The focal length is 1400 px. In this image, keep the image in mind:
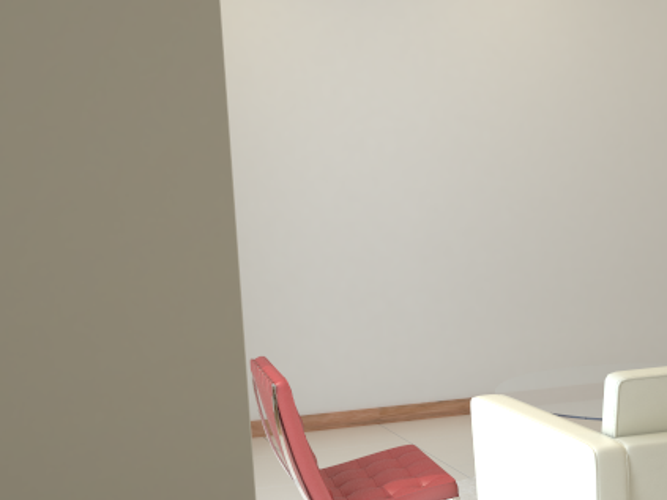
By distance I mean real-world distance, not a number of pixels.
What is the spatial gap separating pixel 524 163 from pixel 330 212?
1.24 metres

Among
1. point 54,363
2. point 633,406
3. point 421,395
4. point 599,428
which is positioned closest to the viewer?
point 54,363

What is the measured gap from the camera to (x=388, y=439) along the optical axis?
26.1ft

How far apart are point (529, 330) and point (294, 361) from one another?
1.46m

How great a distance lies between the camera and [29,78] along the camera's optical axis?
6.87ft

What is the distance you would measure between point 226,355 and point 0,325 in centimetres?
35

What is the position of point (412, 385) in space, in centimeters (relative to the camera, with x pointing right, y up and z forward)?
(46, -80, 844)

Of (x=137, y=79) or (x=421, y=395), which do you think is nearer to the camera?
(x=137, y=79)

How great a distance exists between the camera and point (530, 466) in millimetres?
4500

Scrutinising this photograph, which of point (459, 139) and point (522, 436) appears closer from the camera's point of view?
point (522, 436)

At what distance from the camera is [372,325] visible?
8360 millimetres

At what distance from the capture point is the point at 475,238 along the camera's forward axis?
850 centimetres

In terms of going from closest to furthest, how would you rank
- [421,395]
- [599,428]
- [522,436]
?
[522,436] → [599,428] → [421,395]

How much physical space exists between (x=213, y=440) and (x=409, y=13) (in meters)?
6.39

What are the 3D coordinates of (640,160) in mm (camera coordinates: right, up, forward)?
(1877, 560, 8753)

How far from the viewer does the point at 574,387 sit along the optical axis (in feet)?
22.7

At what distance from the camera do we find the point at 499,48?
8480 mm

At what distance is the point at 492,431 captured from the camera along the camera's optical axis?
4.79 meters

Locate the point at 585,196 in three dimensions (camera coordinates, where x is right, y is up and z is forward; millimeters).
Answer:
(1527, 334, 8672)

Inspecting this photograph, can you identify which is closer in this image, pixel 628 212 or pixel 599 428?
pixel 599 428

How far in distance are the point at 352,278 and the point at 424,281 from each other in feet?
1.46

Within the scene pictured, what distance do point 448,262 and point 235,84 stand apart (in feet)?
5.47

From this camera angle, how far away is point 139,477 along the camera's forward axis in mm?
2169
